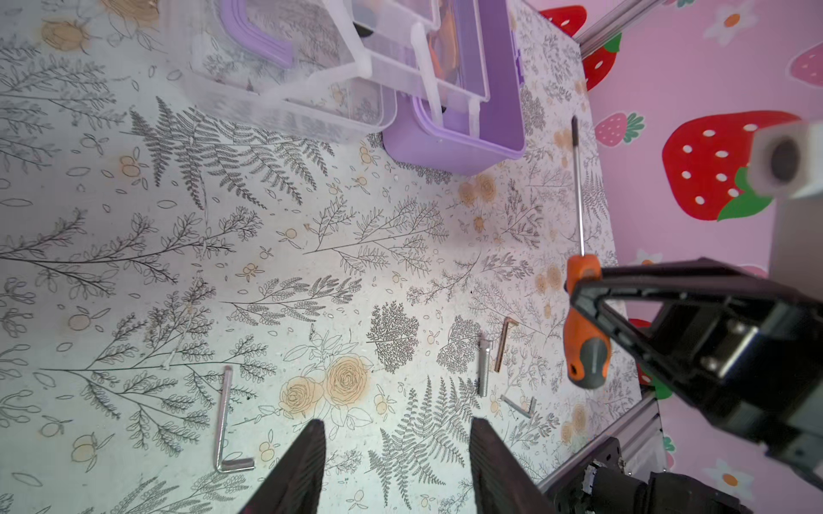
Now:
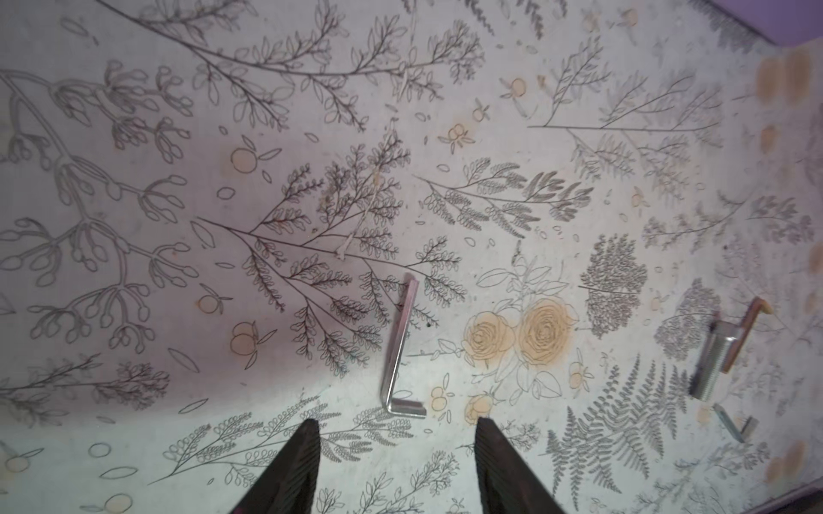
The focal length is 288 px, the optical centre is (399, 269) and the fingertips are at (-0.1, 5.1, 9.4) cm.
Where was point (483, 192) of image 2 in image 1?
[277, 300]
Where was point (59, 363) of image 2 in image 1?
out of view
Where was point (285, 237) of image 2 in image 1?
[117, 365]
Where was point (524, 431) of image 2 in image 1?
[348, 457]
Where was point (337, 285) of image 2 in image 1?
[165, 388]
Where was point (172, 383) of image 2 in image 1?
[15, 501]
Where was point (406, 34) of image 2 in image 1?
[202, 221]
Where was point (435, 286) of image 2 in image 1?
[249, 369]
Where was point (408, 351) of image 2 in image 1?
[233, 421]
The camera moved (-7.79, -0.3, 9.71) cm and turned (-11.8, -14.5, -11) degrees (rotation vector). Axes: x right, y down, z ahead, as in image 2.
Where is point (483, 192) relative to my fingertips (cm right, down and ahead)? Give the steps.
Same point in image 1: (277, 300)
Lens distortion: small
Without the rotation = (277, 300) rotated by (11.8, 14.5, 11) degrees = (358, 225)
Parallax in x = 358 − 483 = -125 px
Pixels from centre = 358 − 399 = -41 px
Depth = (focal length × move right − pixels from centre × move ahead) / parallax = (288 × (-7.79) − (-41) × 9.71) / (-125) = (-2243.52 − (-398.11)) / (-125) = -1845.41 / (-125) = 14.8 cm
Right of the camera ≈ 4.3 cm
Down from the camera ≈ -3.7 cm
Offset = (right, down, depth) − fingertips = (4.3, -3.7, 14.8) − (-0.1, 5.1, 9.4) = (4.4, -8.8, 5.4) cm
If I closed now, would that point be between the fingertips? no
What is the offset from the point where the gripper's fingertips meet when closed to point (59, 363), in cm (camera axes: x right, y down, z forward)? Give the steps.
Same point in image 1: out of view, so can't triangulate
Estimated depth ≈ 10.2 cm
Right of the camera ≈ -12.1 cm
Down from the camera ≈ 3.1 cm
Offset = (right, down, depth) − fingertips = (-12.1, 3.1, 10.2) − (-0.1, 5.1, 9.4) = (-12.0, -2.0, 0.8) cm
If I closed now, would that point be between the fingertips? no
